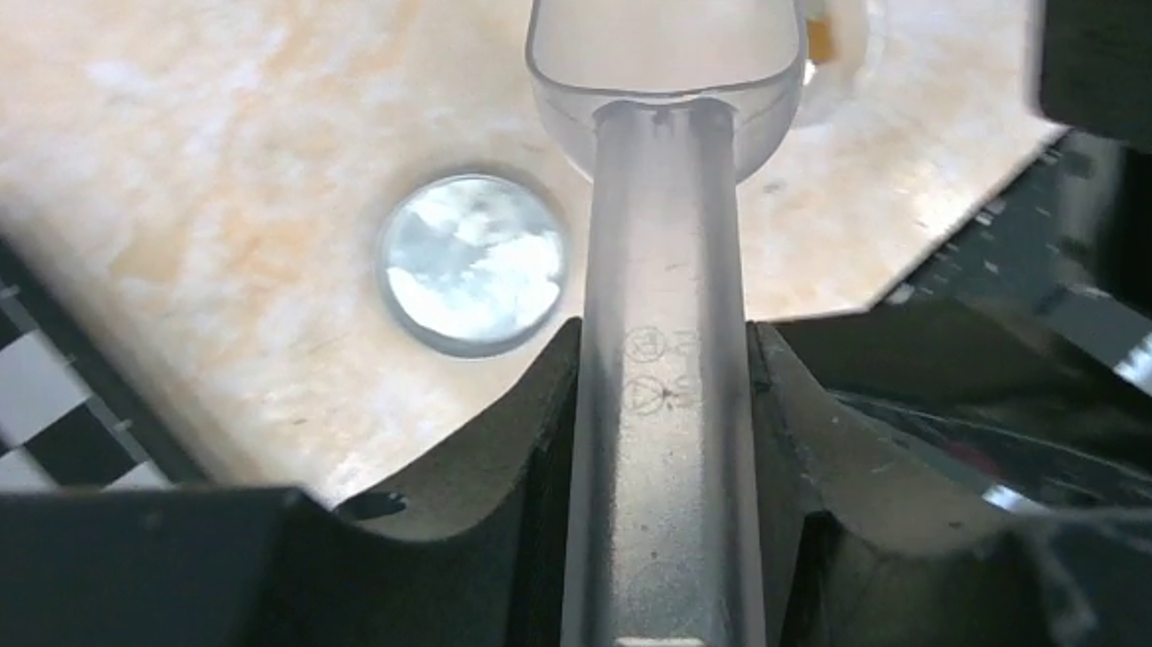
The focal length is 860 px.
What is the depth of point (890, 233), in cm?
42.9
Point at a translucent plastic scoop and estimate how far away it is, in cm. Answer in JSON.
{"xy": [665, 70], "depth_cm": 15.5}
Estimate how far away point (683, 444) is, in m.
0.11
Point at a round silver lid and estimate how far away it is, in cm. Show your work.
Position in the image: (474, 253)
Edge pixels: (377, 265), (565, 265)
Apparent size = 565 - 377 = 188 px
Actual size ≈ 8.5 cm
Distance = focal length * actual size / apparent size = 860 * 8.5 / 188 = 38.9 cm
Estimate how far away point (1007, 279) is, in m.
0.44
